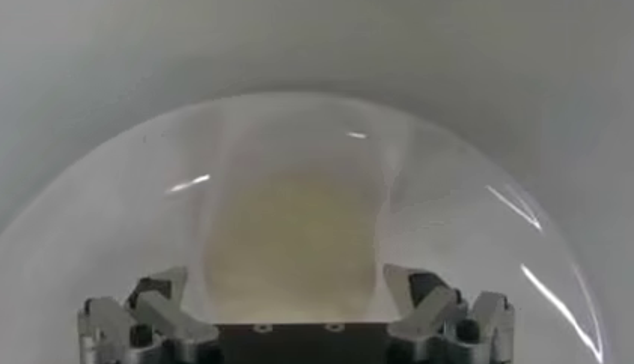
1. Please tell me whether the spot at pixel (163,214) or the spot at pixel (618,336) is farther from the camera.
the spot at pixel (618,336)
2. Of the two, the spot at pixel (77,81) and the spot at pixel (607,74), which is closest to the camera?
the spot at pixel (77,81)
3. Give me the range from the camera to the spot at pixel (616,300).
11.0 in
4. How far back from the lens is the spot at pixel (460,143)?
9.2 in
5. How far off is the spot at pixel (551,351) from the spot at pixel (77,81)?
10.4 in
